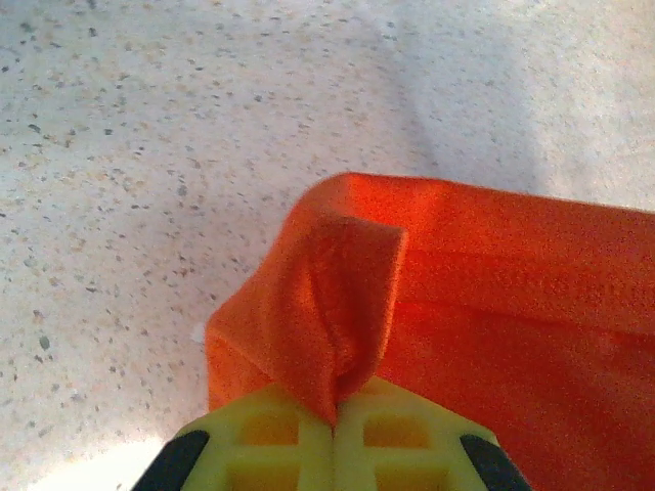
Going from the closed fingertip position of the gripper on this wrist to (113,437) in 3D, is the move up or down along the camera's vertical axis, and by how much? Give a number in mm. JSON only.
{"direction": "down", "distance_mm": 53}

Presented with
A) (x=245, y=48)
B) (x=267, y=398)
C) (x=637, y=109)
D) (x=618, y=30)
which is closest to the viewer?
(x=267, y=398)

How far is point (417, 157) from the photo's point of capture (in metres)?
0.273

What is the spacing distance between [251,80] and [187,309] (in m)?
0.120

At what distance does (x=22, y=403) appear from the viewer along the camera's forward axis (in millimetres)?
159

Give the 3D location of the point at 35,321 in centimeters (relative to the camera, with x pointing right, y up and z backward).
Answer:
(-11.8, -3.1, -15.9)

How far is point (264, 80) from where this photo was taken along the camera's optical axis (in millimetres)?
208

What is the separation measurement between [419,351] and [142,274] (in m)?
0.131

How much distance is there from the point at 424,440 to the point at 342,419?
0.014 metres

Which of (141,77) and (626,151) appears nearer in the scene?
(141,77)

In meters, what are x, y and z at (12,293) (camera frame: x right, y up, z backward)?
(-0.124, -0.019, -0.155)

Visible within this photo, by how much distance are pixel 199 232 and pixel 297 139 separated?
75 millimetres

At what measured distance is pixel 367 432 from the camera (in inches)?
2.70

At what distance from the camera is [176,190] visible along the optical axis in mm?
187

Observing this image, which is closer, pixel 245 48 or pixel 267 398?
pixel 267 398

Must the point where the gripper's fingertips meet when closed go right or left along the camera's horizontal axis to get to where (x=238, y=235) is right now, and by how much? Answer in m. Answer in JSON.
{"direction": "left", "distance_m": 0.047}

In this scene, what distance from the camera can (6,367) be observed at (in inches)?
6.11

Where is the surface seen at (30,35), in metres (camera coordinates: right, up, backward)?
(-0.115, 0.081, -0.153)

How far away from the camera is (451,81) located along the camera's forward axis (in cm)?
28.8

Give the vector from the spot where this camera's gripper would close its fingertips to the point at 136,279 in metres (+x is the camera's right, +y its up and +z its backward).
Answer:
(-0.088, 0.018, -0.086)

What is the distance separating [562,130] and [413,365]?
0.322m

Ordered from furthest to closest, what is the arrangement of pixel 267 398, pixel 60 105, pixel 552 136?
pixel 552 136 → pixel 60 105 → pixel 267 398

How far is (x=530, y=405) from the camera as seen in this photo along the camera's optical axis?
17.2 cm

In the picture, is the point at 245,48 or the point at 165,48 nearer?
the point at 165,48

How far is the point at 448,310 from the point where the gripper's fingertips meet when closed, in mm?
105

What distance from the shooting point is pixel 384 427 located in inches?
2.77

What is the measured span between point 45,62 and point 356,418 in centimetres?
17.8
